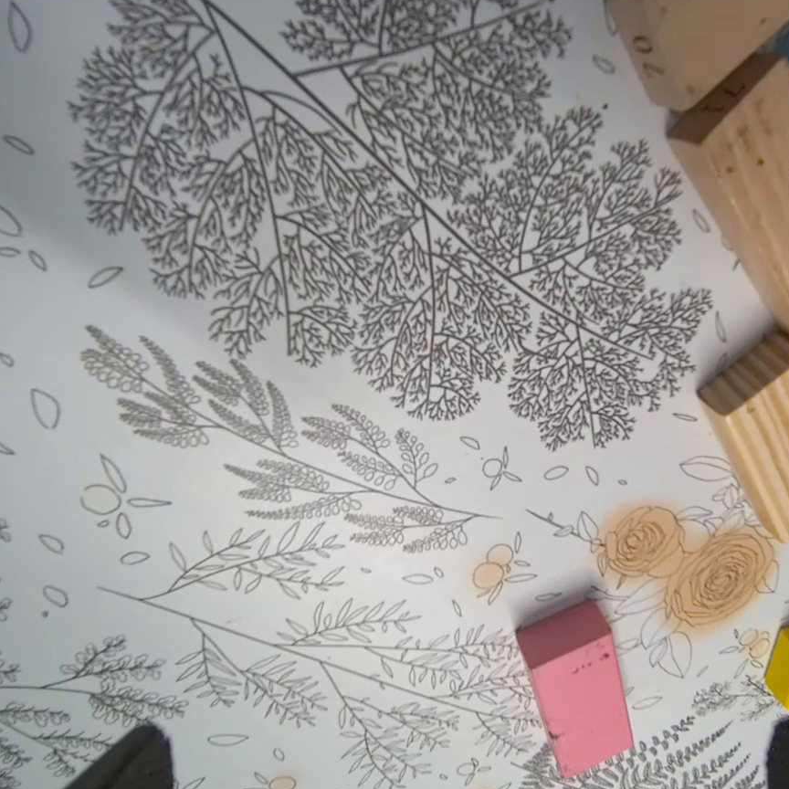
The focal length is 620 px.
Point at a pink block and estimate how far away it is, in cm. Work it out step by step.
Position in the image: (581, 688)
Opposite edges: (537, 703), (620, 676)
Size in pixels = sqrt((620 - 537)^2 + (703 - 676)^2) = 87 px
Actual size ≈ 2.9 cm
Distance from the camera = focal length * actual size / size in pixels = 620 * 2.9 / 87 = 20.7 cm
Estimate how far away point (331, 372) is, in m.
0.148
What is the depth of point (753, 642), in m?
0.241
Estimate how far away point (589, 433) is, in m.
0.176
